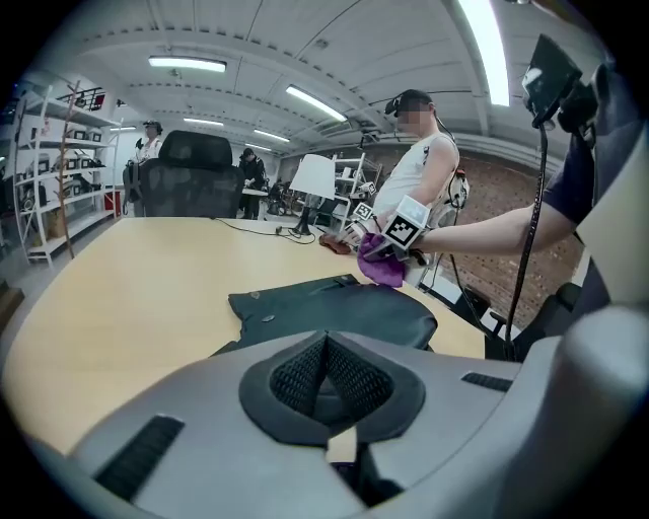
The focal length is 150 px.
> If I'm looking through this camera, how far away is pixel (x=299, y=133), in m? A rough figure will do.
~3.93 m.
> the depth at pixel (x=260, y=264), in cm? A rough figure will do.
~38 cm.
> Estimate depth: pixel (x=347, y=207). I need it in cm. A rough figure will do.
~309 cm.
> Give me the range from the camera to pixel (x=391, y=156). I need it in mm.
~2791 mm.
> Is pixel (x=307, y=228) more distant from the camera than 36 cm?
Yep.
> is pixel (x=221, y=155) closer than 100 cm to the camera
Yep.
